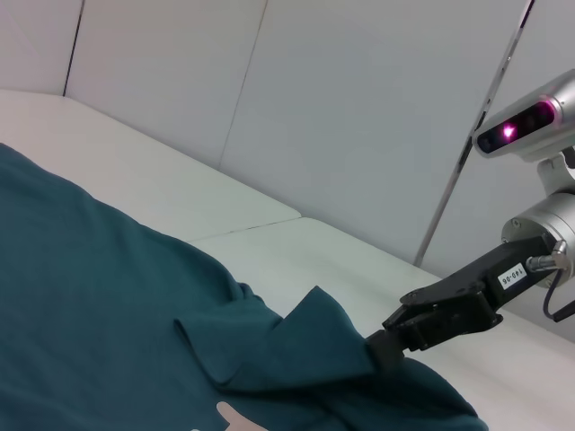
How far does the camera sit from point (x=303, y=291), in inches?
Around 23.2 in.
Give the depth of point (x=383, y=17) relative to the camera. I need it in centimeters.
Around 79.4 cm.
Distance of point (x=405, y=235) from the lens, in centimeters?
Around 82.5 cm.
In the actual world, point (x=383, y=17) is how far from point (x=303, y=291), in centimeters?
Around 44.0 cm.
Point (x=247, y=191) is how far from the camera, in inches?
Around 35.4 in.
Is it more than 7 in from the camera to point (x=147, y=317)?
Yes.
